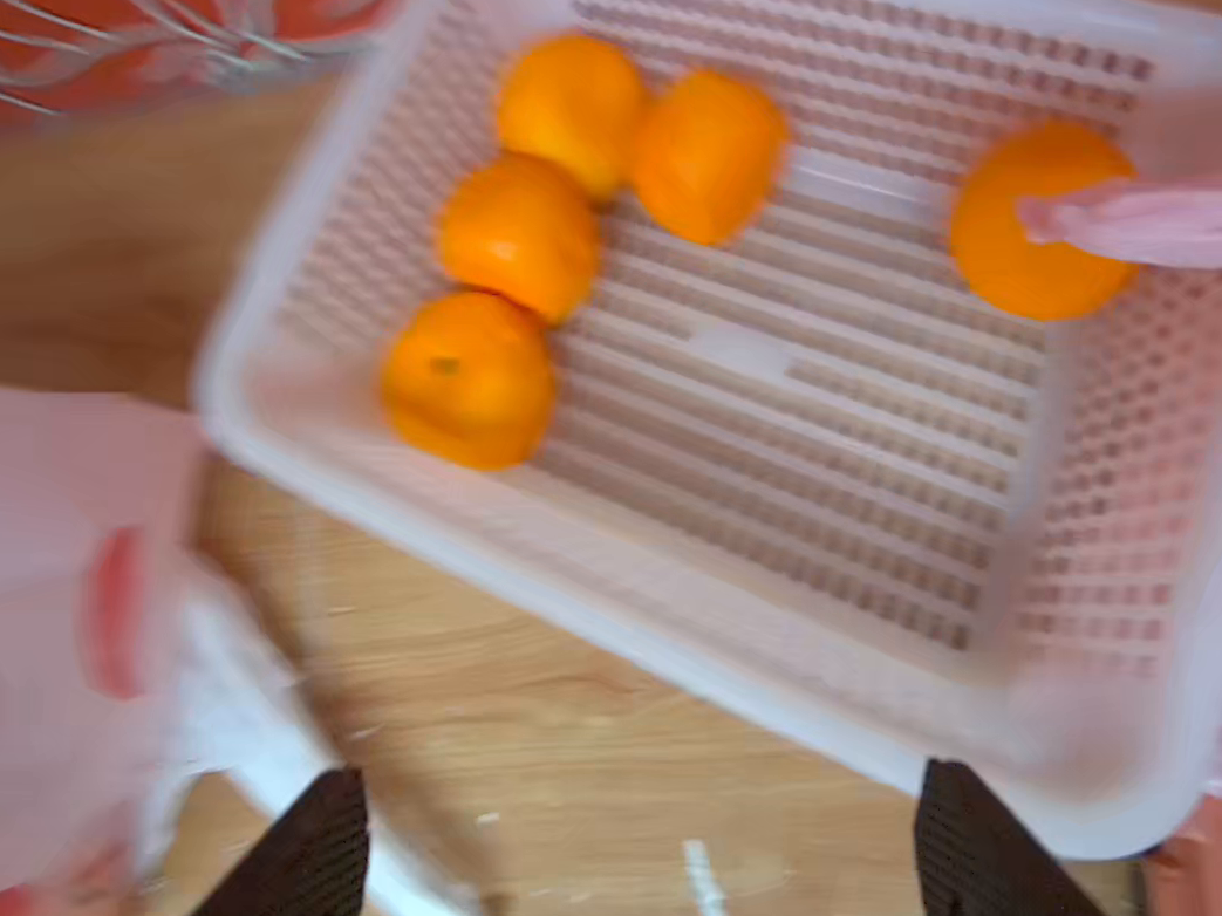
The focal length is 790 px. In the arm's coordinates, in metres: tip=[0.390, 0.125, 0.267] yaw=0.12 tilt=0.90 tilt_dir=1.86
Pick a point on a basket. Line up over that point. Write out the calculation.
Basket: at (900, 512)
Spot straight below the gripper: (775, 757)
Offset right in the picture ~ 0.059 m
Offset up in the picture ~ 0.091 m
Picture right, in the arm's axes = (cos(yaw), sin(yaw)) = (cos(0.12), sin(0.12)) = (0.993, 0.120)
Picture up, in the arm's axes = (-sin(yaw), cos(yaw)) = (-0.120, 0.993)
Move = offset right * picture right + offset up * picture up = 0.059 * (0.993, 0.120) + 0.091 * (-0.120, 0.993) = (0.048, 0.097) m
Goal = tip + move = (0.390, 0.125) + (0.048, 0.097) = (0.438, 0.222) m
Distance to move = sqrt(0.048**2 + 0.097**2) = 0.108 m
Already lined up (within 0.02 m)? 0.108 >= 0.02, so no
